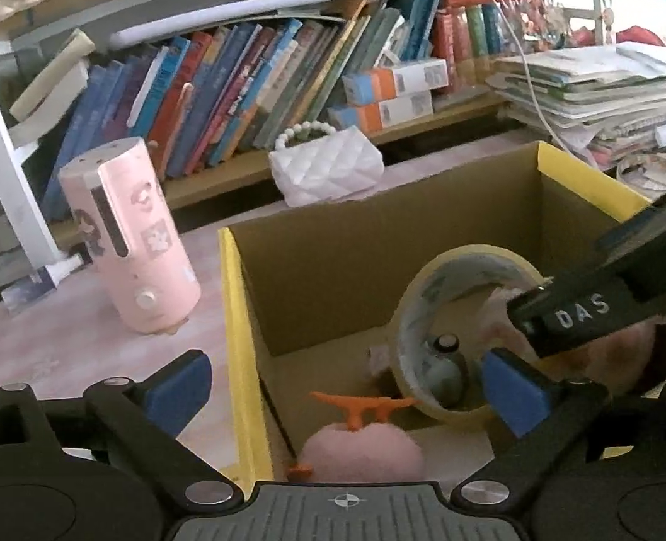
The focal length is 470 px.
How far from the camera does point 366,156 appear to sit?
550mm

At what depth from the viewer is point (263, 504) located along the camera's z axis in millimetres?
60

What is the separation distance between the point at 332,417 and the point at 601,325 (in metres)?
0.20

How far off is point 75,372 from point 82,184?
0.17 meters

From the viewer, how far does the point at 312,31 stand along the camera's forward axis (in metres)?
0.60

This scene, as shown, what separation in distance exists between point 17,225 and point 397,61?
0.58m

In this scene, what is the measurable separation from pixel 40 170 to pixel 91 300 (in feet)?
0.78

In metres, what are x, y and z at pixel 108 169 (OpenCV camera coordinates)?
(-0.177, -0.077, 0.334)

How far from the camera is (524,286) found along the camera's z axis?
22.4cm

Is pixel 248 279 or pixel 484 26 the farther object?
pixel 484 26

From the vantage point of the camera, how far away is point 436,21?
2.115 ft

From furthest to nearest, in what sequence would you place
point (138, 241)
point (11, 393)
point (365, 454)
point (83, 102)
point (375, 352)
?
point (83, 102), point (138, 241), point (375, 352), point (365, 454), point (11, 393)

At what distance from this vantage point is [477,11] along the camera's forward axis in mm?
694

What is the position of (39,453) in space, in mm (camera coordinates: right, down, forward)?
(-50, 32, 64)

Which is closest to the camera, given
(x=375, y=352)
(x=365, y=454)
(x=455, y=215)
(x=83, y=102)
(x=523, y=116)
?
(x=365, y=454)

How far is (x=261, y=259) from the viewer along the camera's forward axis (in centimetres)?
31.0

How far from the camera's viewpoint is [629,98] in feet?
1.56

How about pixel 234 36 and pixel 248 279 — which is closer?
pixel 248 279

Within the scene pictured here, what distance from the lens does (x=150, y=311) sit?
398mm

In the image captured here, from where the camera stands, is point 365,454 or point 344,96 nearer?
point 365,454

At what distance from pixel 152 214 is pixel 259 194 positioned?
0.863ft

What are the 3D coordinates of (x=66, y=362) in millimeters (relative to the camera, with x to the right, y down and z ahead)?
(-257, 92, 397)

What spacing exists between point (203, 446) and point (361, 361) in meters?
0.13
